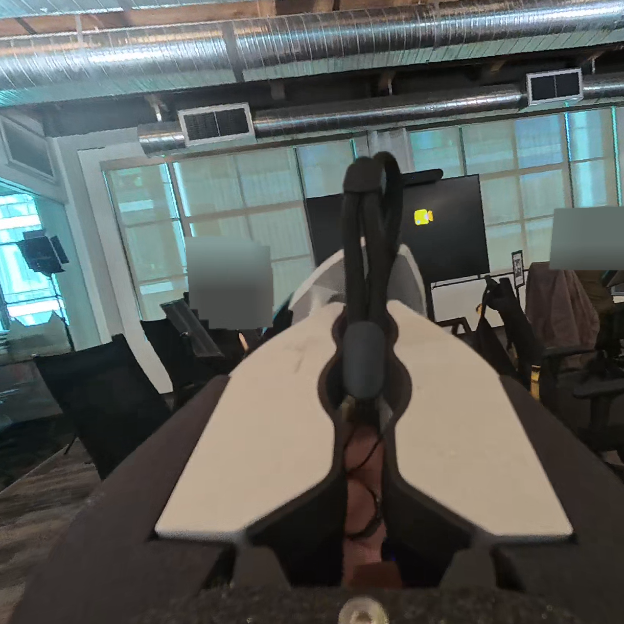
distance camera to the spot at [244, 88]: 463.1 cm
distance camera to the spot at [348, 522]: 16.6 cm
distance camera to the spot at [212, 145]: 454.2 cm
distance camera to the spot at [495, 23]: 313.8 cm
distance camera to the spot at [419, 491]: 6.5 cm
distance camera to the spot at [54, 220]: 495.8 cm
